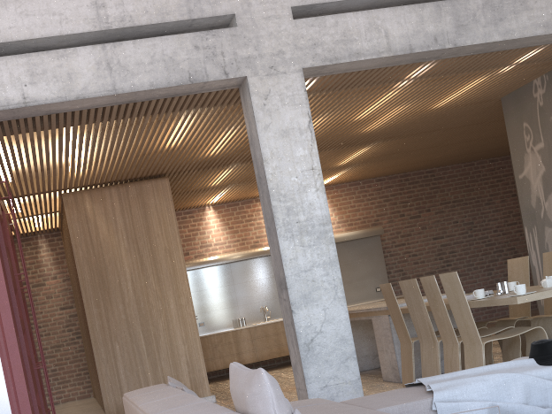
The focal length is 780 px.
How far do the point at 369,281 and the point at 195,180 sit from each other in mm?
4802

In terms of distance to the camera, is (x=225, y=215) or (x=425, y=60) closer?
(x=425, y=60)

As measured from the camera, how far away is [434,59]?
814 cm

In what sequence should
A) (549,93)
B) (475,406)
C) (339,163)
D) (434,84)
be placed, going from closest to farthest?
1. (475,406)
2. (434,84)
3. (549,93)
4. (339,163)

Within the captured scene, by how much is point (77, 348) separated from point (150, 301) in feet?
13.6

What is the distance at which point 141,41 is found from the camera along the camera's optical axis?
23.1 feet

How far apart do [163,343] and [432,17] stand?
17.6 ft

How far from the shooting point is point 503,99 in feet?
35.4

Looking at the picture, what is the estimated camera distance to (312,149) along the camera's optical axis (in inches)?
287

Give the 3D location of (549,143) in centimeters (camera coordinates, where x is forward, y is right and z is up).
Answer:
(1000, 329, 72)

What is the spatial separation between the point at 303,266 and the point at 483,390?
2425 mm

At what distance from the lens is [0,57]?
21.9 feet

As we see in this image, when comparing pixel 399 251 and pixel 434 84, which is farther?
pixel 399 251

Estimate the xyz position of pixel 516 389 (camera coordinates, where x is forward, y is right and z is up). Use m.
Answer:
(5.07, 1.56, -1.19)

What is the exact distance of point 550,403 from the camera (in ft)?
16.9

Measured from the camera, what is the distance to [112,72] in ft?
22.7

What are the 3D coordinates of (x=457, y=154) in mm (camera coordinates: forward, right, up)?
(15237, 3368, 930)

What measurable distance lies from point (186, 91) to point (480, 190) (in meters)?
10.7

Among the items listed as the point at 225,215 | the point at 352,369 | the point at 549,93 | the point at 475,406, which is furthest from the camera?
the point at 225,215

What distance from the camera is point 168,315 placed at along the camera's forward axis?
416 inches

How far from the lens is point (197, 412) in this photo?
11.5 ft

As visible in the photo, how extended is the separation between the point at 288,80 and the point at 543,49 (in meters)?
3.00

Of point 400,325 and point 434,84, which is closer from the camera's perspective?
point 400,325
